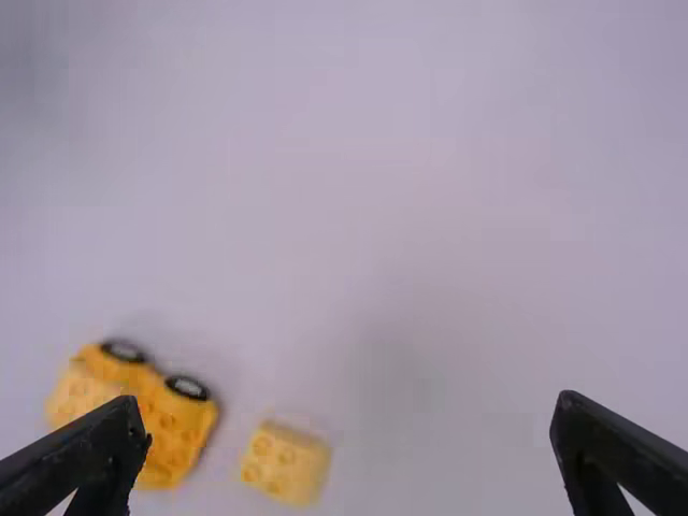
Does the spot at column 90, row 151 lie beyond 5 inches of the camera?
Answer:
Yes
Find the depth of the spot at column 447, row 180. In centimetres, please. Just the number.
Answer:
27.9
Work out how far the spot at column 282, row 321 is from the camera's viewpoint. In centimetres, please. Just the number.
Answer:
27.2
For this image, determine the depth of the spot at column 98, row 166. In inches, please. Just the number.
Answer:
11.6
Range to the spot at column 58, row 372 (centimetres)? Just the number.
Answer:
27.5
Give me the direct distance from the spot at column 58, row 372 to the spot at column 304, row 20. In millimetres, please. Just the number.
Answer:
296
